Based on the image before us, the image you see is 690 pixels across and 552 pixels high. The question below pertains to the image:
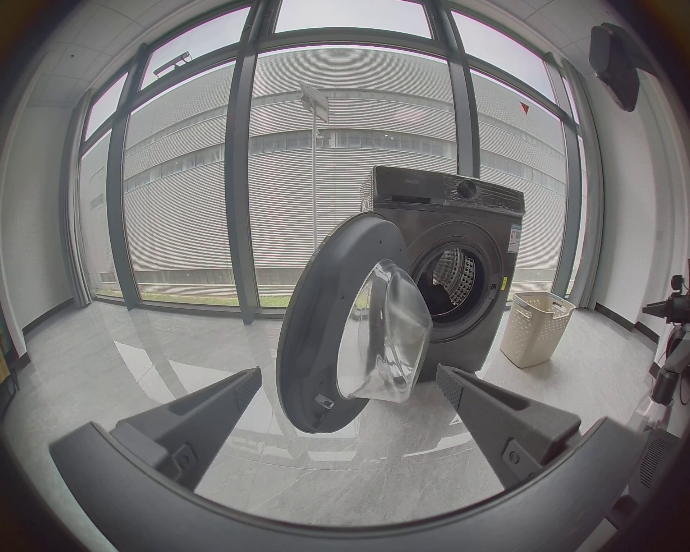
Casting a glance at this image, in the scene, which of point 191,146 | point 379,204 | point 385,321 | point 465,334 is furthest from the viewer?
point 191,146

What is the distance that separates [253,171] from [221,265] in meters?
0.692

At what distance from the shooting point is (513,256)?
21.52 inches

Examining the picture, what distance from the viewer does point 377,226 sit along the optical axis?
0.932 feet

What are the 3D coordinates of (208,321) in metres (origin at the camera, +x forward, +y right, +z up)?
(1.180, -1.007, -0.340)

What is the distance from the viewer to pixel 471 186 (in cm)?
46.7

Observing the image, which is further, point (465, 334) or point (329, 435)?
point (465, 334)

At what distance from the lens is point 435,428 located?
510 millimetres

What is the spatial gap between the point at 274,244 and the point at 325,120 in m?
0.838

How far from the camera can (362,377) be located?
261 mm

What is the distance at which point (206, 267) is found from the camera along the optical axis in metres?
1.213

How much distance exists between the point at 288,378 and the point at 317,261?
0.458 ft

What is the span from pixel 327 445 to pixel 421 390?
0.442m

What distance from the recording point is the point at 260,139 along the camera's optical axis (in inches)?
37.82

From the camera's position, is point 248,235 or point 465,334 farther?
point 248,235

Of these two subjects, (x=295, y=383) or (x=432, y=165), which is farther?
(x=432, y=165)

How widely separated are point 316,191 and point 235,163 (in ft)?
1.687

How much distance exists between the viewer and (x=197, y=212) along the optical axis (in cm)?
107.5

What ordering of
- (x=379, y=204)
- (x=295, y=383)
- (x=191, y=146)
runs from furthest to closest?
(x=191, y=146)
(x=379, y=204)
(x=295, y=383)

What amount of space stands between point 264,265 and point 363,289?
110.0 centimetres

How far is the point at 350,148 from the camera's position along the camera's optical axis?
99.4 cm

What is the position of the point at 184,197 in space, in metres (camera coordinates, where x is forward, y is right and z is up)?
(1.033, -1.156, 0.563)

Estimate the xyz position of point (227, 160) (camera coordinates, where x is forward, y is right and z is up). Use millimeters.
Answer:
(857, -665, 662)
